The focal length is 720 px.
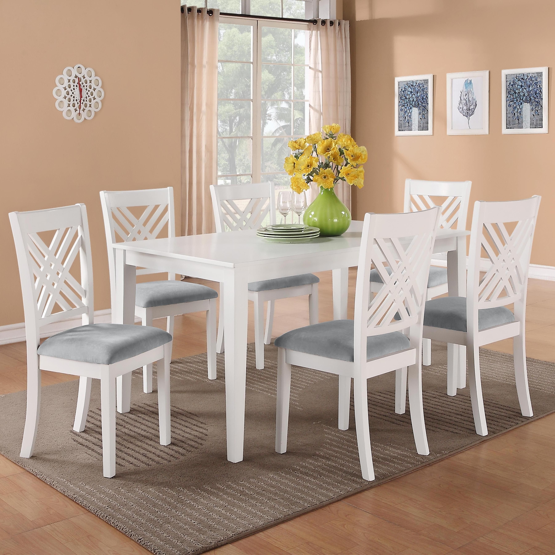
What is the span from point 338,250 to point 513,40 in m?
4.29

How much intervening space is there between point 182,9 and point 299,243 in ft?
12.7

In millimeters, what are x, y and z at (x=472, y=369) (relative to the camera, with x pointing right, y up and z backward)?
(782, -367, -2895)

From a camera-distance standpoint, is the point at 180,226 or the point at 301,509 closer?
the point at 301,509

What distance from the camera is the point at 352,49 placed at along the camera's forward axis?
7555 millimetres

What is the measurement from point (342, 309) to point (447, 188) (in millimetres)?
1046

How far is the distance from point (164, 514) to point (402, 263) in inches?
45.4

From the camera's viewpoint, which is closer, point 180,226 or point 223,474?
point 223,474

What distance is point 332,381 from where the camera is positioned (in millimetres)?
3658

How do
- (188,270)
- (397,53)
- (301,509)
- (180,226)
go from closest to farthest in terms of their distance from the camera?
(301,509), (188,270), (180,226), (397,53)

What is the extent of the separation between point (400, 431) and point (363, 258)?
0.92 meters

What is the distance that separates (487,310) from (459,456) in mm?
629

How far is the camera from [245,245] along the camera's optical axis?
9.88ft

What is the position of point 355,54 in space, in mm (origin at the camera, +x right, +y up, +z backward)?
(812, 2320, -7543)

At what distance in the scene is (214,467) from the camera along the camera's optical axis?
104 inches

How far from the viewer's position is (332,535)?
215 centimetres

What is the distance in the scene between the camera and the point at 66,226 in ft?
9.26

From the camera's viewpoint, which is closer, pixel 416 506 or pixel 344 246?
pixel 416 506

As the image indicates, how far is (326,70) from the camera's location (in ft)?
23.6

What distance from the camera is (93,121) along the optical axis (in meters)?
4.61

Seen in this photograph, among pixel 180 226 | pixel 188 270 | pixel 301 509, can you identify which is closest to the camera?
pixel 301 509

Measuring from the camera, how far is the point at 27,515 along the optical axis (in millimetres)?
2291

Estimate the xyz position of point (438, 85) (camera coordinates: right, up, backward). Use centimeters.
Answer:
(152, 181, -684)
